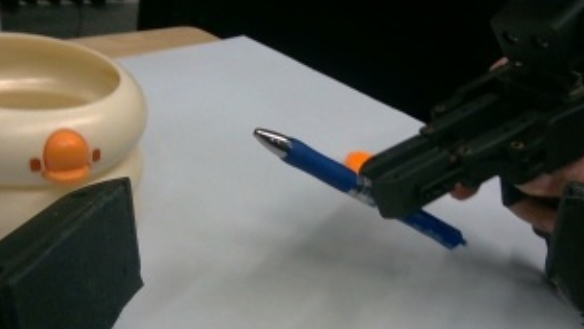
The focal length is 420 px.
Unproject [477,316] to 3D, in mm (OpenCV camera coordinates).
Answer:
(127, 104, 279)

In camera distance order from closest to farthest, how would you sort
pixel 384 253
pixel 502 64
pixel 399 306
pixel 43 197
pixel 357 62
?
pixel 43 197, pixel 502 64, pixel 399 306, pixel 384 253, pixel 357 62

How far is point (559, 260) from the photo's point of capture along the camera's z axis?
0.260 ft

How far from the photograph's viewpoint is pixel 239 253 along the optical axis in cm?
27.1

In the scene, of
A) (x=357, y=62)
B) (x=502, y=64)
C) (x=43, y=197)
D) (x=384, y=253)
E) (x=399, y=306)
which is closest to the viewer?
(x=43, y=197)

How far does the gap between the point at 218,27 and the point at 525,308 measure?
139.1 centimetres

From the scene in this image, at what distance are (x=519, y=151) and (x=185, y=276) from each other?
7.45 inches

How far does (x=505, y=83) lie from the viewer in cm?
22.6

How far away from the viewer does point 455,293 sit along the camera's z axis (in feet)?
0.959

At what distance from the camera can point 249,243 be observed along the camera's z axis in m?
0.281

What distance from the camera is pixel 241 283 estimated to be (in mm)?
250

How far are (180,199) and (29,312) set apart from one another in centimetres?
24.5

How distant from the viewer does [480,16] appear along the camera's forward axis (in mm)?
1023

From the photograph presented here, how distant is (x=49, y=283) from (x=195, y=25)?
62.26 inches

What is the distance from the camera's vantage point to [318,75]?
0.586 metres

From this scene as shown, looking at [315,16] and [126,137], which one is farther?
[315,16]

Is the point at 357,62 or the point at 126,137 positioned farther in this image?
the point at 357,62

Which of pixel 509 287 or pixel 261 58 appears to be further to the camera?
pixel 261 58

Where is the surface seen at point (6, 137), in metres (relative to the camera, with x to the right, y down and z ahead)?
(-0.107, -0.010, 0.160)

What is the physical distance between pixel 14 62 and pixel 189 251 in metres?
0.141

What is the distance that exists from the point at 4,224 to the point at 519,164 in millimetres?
227

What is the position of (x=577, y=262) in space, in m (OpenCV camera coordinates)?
(0.053, 0.018, 0.075)

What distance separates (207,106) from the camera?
16.72 inches
